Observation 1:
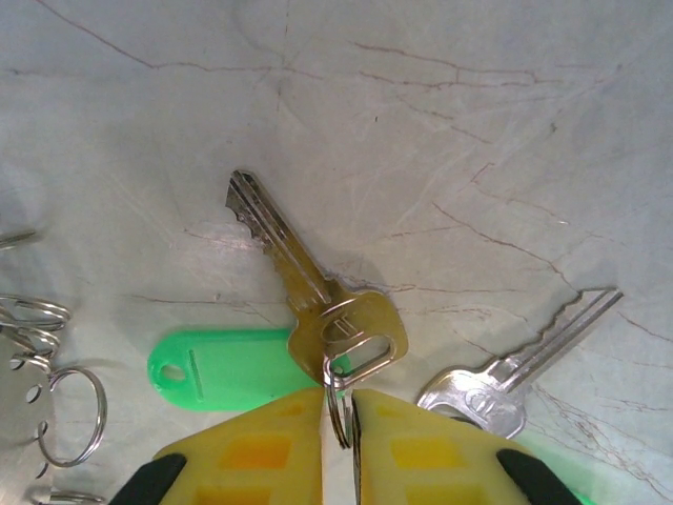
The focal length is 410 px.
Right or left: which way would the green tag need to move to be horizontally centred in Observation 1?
right

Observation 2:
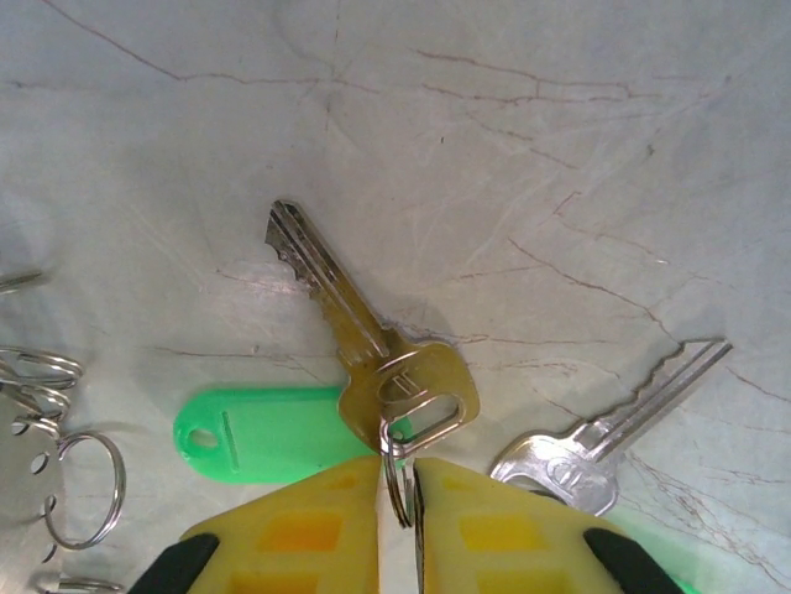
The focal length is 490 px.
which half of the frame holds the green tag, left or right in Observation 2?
left

